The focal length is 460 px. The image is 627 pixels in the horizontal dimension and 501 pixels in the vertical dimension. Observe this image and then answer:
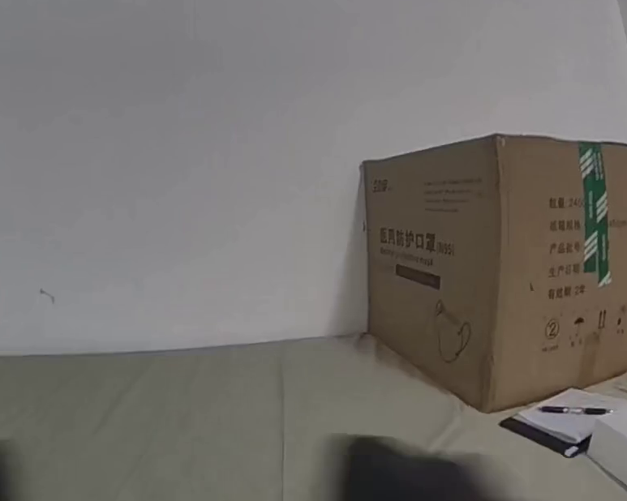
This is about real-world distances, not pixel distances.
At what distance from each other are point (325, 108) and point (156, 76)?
48.7 centimetres

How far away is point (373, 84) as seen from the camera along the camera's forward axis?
1345 mm

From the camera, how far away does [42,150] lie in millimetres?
1074

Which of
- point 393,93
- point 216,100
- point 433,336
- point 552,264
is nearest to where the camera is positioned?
point 552,264

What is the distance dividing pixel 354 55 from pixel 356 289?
0.69m

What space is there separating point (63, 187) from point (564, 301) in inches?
48.18

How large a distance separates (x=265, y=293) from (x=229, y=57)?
67.2cm

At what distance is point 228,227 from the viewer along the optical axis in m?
1.25

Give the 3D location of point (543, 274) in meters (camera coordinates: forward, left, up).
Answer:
(0.834, -0.442, -0.044)

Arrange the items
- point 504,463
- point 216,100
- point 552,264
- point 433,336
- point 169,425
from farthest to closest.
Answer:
point 216,100, point 433,336, point 552,264, point 169,425, point 504,463

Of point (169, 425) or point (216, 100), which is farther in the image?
point (216, 100)

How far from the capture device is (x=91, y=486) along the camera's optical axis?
53.7cm

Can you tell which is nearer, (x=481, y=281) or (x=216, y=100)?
(x=481, y=281)

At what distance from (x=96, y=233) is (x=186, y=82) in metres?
0.49

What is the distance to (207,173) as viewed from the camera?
122.4 centimetres

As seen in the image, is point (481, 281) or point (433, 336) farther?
point (433, 336)

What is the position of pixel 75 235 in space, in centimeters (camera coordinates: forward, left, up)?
(112.2, 63.5, 4.1)

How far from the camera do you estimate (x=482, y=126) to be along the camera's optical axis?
146.0cm

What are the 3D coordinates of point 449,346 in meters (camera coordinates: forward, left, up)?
(0.963, -0.296, -0.197)

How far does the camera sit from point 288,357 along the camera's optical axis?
115.8cm

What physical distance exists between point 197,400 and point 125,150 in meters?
0.70

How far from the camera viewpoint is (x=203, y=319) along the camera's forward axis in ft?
4.11

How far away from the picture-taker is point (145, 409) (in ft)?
2.65
